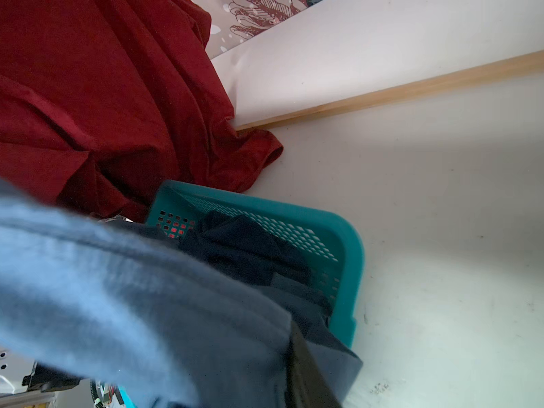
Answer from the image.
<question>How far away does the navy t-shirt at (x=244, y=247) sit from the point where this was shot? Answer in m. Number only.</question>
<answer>0.279</answer>
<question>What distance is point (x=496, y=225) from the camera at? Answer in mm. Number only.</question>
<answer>208</answer>
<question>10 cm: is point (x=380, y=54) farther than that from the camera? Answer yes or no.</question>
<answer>yes</answer>
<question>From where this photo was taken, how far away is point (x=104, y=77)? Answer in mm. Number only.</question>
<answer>301</answer>
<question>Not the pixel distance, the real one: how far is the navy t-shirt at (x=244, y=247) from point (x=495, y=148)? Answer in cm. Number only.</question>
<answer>26.1</answer>
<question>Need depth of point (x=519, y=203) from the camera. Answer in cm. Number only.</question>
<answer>20.5</answer>
